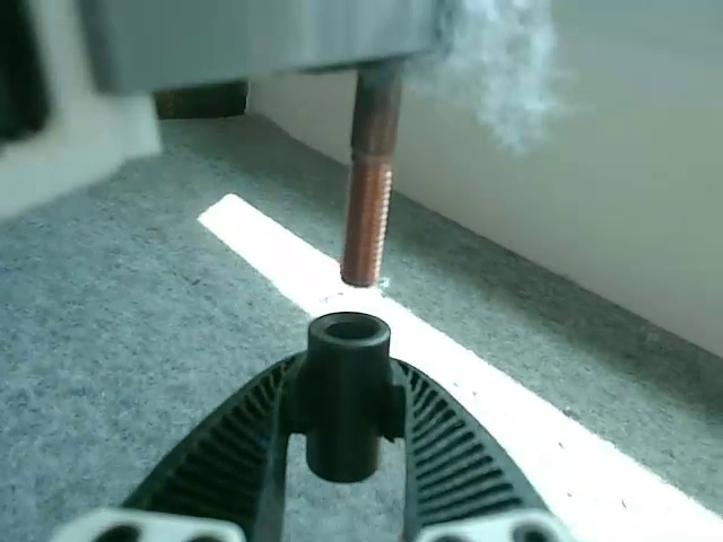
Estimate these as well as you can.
- viewer distance to the spot at (x=353, y=357) (metres): 0.109
- distance camera to the spot at (x=354, y=272) (metres): 0.120
- Distance (the spot at (x=353, y=357), the spot at (x=572, y=177)) (metres): 0.413
